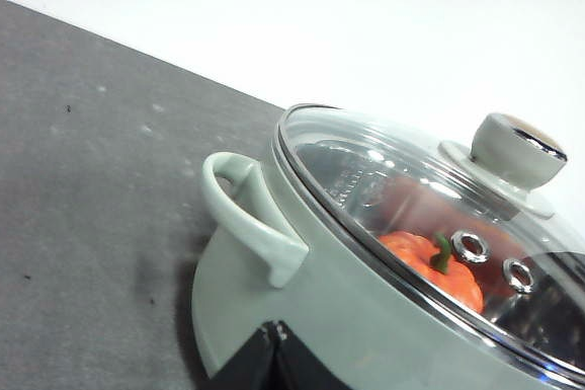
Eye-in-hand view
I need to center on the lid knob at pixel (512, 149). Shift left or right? Right.
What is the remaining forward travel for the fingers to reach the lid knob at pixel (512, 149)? ~116 mm.
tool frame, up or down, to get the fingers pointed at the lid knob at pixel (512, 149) Up.
